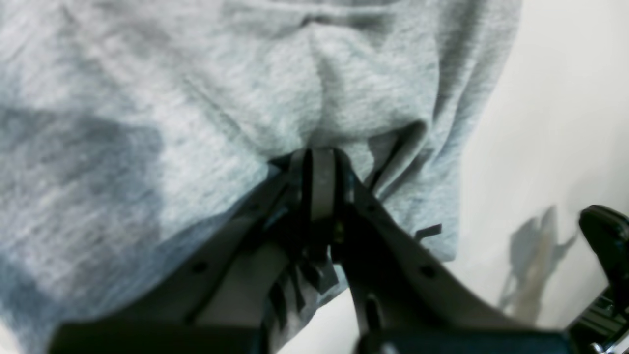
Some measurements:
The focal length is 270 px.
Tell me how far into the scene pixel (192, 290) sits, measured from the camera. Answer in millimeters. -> 55 mm
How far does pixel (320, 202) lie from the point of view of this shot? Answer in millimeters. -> 93 mm
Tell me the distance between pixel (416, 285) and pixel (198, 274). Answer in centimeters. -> 4.9 cm
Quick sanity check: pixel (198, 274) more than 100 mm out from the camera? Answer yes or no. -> no
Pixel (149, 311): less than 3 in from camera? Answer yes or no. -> yes
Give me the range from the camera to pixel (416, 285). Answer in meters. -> 0.058 m
